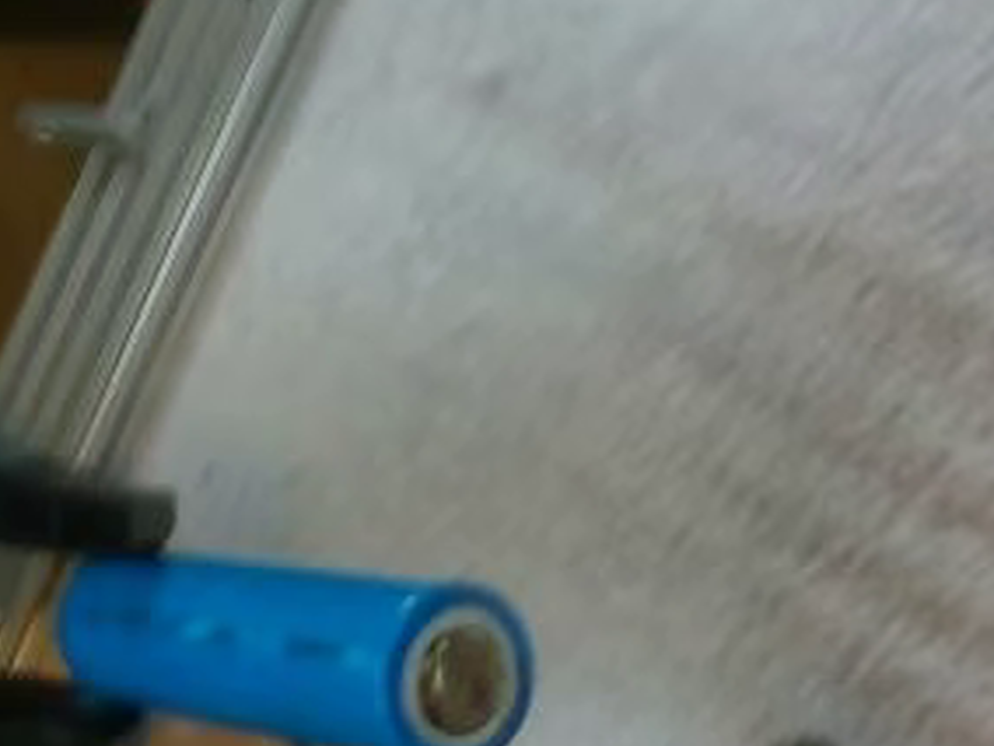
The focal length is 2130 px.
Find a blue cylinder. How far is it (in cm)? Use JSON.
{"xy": [379, 667], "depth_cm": 19.6}
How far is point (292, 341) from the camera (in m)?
0.682
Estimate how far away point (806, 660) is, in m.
0.512
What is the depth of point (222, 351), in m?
0.708
